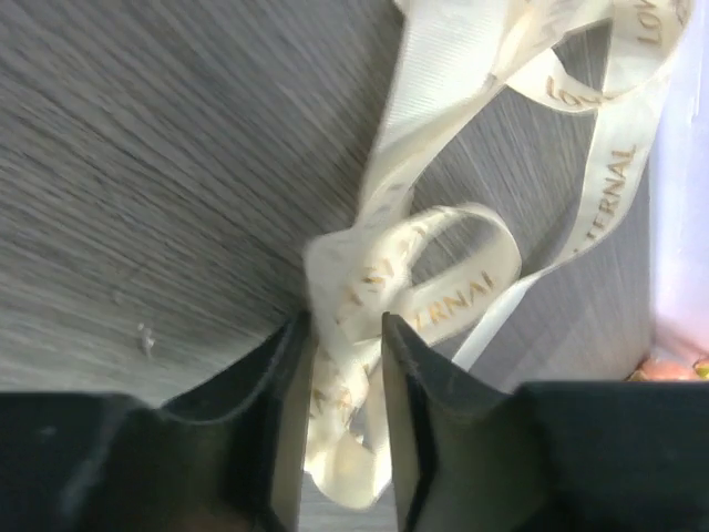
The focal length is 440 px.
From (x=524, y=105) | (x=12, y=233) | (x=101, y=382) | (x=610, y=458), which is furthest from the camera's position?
(x=524, y=105)

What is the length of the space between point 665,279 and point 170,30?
0.464 m

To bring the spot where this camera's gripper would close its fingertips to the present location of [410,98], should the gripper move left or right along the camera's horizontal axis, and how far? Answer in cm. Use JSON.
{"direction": "right", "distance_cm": 1.9}

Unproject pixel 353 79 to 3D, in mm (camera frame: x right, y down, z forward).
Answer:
(0, -53, 121)

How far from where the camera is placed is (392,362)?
0.355ft

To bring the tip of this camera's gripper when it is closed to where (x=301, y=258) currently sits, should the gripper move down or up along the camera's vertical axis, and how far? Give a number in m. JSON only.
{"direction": "up", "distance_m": 0.021}

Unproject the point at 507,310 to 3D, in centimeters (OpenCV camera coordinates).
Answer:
(8.7, 2.4, 24.8)

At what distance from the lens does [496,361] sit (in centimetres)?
27.5

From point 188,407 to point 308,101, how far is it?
83mm

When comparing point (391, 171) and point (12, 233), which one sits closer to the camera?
point (12, 233)

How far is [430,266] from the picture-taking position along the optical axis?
17.8cm

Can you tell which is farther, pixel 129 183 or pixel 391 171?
pixel 391 171

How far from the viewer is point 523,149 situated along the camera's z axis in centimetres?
18.3

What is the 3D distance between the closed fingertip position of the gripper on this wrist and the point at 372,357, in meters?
0.018

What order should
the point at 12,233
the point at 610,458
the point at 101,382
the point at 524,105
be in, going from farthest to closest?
the point at 524,105 > the point at 101,382 > the point at 12,233 > the point at 610,458

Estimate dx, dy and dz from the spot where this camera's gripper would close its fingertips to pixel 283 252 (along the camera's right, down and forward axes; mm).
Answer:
(-19, -23, -14)

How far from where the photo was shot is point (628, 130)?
19.2 cm

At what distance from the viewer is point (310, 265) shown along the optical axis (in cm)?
14.1

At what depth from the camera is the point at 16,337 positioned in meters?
0.101

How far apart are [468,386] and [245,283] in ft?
0.250

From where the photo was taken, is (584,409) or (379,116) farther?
(379,116)

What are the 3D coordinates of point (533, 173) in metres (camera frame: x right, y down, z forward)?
(0.081, -0.043, 0.196)

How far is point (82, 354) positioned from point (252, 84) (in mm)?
81

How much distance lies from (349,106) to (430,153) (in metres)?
0.031

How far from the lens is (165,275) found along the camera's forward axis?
0.379ft

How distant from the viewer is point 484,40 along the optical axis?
4.95 inches

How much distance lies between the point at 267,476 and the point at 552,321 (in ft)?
0.914
